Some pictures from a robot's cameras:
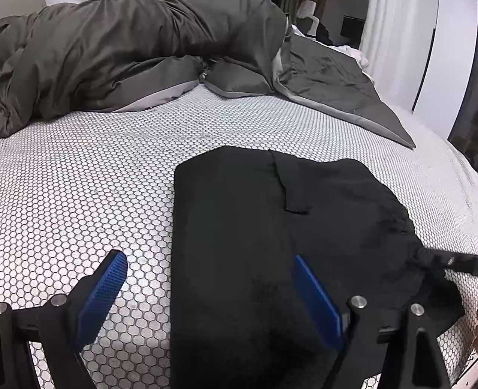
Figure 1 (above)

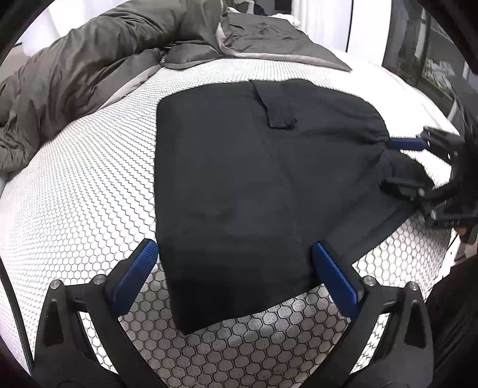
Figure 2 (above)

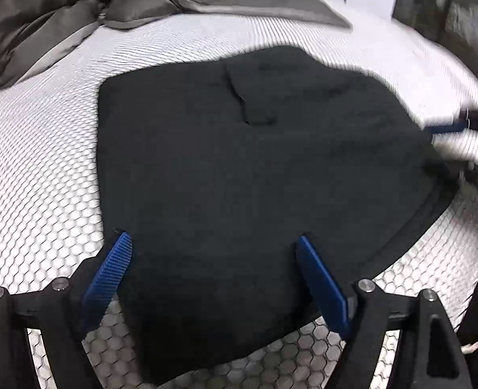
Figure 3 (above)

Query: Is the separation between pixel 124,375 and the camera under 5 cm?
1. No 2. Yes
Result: 1
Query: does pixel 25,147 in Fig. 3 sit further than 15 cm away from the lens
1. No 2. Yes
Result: 2
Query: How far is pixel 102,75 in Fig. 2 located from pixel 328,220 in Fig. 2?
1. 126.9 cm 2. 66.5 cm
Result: 2
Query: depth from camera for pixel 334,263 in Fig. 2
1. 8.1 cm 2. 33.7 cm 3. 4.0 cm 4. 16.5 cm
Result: 1
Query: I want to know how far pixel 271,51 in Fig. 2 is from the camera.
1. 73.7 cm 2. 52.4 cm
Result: 2
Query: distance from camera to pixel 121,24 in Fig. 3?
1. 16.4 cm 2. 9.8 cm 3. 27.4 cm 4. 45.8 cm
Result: 4
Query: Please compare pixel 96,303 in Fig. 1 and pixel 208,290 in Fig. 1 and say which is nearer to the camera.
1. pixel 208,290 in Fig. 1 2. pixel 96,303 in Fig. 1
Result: 2
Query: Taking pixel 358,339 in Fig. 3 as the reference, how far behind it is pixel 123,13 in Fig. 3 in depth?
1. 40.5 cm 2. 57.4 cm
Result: 1
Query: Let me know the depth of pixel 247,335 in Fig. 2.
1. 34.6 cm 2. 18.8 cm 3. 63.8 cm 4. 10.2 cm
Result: 4
